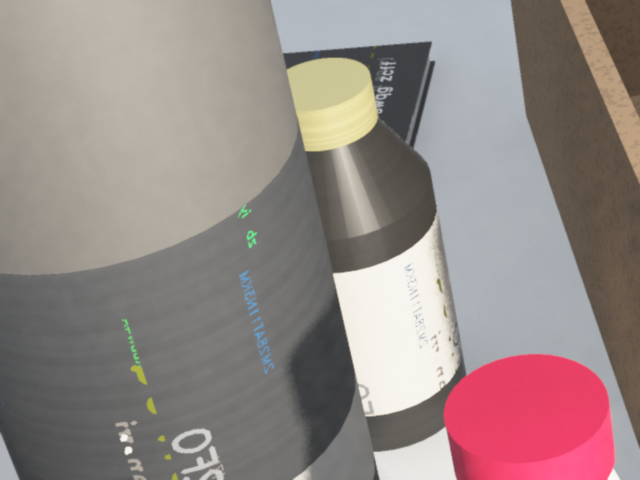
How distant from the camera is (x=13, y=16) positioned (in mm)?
291

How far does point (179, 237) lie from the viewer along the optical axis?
324 millimetres

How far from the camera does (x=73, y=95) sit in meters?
0.301

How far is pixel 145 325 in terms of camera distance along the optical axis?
332mm

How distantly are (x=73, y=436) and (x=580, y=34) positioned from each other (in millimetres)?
183

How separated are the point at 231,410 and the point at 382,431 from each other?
0.146 metres

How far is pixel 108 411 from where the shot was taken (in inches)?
13.55

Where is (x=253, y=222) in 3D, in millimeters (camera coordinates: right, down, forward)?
(-14, -4, 335)

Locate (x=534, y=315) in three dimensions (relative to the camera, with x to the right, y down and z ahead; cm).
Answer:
(7.2, 2.5, 53.5)

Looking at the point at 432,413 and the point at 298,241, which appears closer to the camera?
the point at 298,241

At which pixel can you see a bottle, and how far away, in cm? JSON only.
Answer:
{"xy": [381, 252], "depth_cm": 45.4}

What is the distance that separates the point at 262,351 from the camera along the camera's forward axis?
34.9cm

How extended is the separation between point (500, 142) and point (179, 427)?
31.0 centimetres

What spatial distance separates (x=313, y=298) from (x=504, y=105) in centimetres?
30.9

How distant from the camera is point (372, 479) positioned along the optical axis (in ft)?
1.329

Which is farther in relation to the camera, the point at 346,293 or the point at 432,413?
the point at 432,413

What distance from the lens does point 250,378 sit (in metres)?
0.349

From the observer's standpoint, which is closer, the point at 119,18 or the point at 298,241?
the point at 119,18
